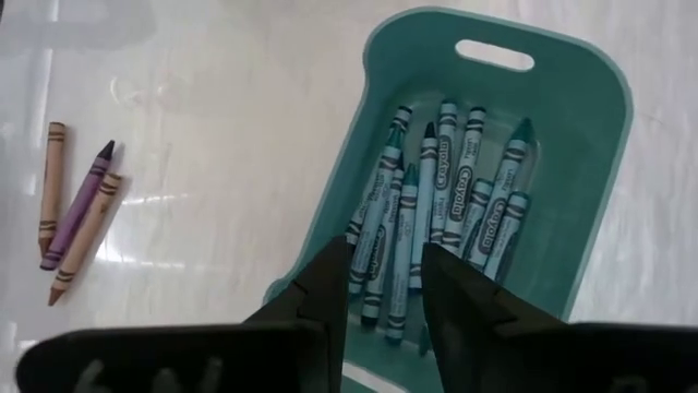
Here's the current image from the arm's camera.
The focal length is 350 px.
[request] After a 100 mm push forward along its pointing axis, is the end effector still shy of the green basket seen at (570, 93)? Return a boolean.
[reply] False
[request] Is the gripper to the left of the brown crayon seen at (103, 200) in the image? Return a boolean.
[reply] False
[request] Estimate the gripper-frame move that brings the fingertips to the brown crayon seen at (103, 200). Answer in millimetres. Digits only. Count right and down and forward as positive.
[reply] (-173, 25, 114)
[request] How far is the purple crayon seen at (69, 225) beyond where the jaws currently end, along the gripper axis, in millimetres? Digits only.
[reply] 110
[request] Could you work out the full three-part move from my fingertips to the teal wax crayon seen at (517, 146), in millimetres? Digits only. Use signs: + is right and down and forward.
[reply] (75, -17, 82)
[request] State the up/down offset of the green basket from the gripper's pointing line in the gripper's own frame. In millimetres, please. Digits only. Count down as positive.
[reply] -46
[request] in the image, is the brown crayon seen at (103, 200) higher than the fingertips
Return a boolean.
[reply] True
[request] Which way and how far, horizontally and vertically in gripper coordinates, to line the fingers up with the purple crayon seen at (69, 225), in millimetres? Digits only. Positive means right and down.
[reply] (-196, 41)
